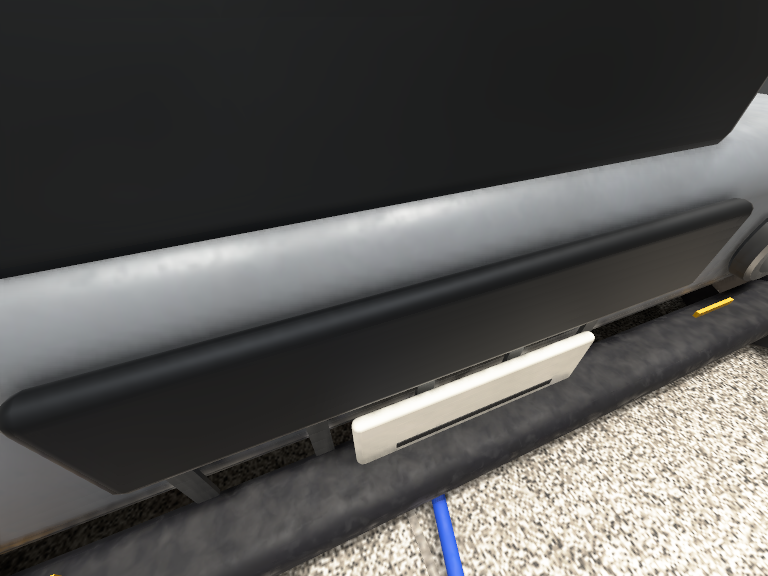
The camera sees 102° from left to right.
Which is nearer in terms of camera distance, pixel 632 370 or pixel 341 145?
pixel 341 145

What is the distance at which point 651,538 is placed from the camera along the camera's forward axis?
81.1 centimetres

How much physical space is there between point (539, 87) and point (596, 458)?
1.054 m

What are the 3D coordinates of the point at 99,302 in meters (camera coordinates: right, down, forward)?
(-0.349, 0.018, 0.380)

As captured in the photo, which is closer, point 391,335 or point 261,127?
point 261,127

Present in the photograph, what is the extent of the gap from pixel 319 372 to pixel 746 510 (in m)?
1.260

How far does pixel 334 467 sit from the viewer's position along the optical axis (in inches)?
27.05

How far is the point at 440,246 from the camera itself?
50.9 cm

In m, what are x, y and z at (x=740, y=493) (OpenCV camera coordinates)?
(1.019, 0.587, 0.886)

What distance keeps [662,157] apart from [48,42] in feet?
3.186

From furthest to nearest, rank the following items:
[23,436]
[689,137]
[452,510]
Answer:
[452,510]
[689,137]
[23,436]

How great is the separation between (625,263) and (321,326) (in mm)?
620

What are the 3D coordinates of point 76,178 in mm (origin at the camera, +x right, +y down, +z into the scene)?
(-322, -115, 325)

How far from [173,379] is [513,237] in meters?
0.561

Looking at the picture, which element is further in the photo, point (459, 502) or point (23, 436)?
point (459, 502)

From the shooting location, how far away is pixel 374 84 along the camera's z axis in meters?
0.374

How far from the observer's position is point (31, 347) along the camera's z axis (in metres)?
0.362

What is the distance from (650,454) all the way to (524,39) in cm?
120.2

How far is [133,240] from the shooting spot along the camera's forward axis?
38.2 cm

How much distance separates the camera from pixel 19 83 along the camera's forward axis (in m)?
0.271

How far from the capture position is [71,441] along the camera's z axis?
1.239ft

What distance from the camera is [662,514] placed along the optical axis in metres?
0.850

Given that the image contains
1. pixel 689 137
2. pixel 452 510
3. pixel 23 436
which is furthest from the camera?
pixel 452 510
